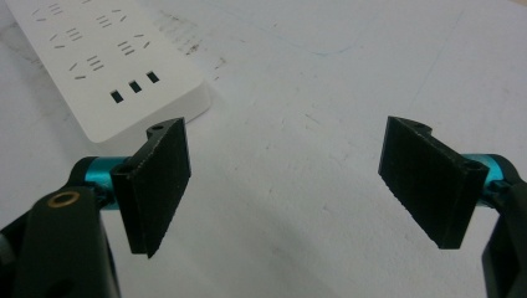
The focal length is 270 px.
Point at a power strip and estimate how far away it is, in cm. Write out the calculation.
Location: (131, 83)
Endpoints: (57, 85), (153, 27)
Span in pixels = √((153 − 57)² + (85 − 27)²) = 112 px
True span ≈ 8.3 cm
Distance = focal length × true span ÷ span in pixels = 270 × 8.3 ÷ 112 = 20.0 cm
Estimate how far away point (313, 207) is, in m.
0.180
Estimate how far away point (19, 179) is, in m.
0.188
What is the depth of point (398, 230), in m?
0.172
